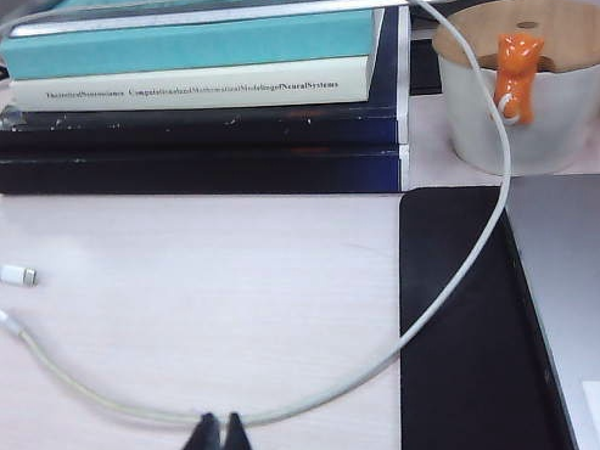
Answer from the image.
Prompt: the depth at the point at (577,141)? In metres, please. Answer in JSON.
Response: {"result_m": 0.338}

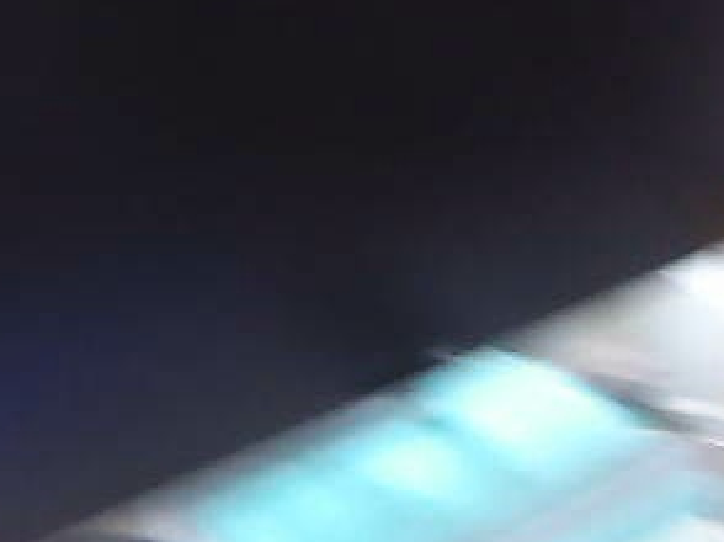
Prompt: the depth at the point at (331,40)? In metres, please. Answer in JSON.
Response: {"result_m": 0.453}

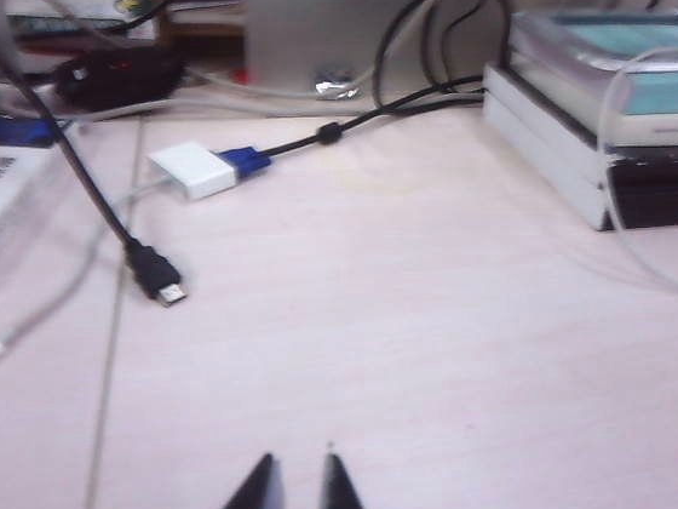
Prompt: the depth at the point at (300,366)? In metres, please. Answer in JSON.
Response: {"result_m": 0.281}

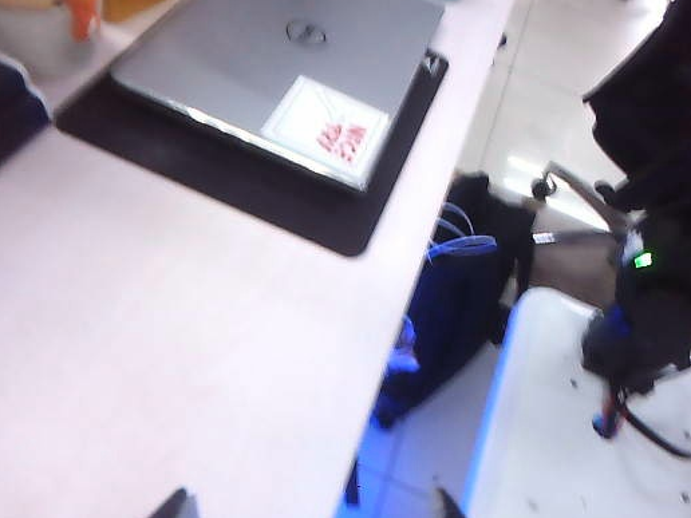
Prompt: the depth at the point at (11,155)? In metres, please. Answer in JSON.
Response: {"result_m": 0.463}

